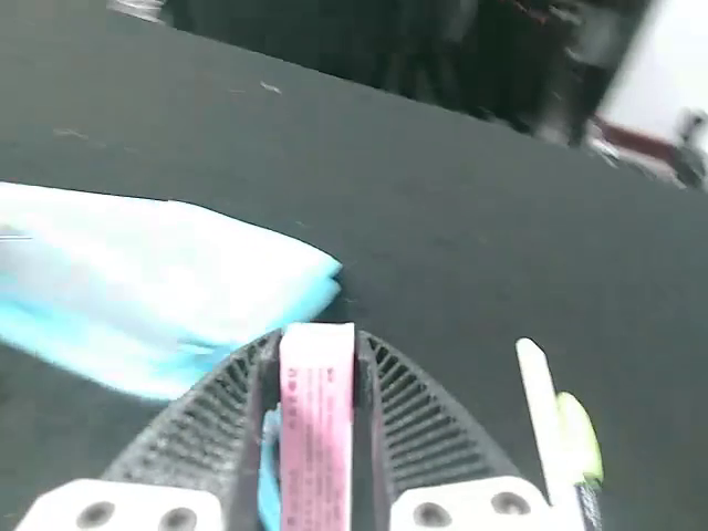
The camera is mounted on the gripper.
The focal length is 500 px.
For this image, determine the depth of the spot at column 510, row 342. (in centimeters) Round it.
About 30 centimeters.
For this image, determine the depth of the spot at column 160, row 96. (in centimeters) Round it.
About 42 centimeters.
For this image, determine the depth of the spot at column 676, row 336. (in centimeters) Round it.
About 31 centimeters.
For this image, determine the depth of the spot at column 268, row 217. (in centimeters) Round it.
About 35 centimeters.
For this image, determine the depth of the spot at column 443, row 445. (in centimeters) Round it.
About 9 centimeters.
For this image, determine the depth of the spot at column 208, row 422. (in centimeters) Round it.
About 9 centimeters.
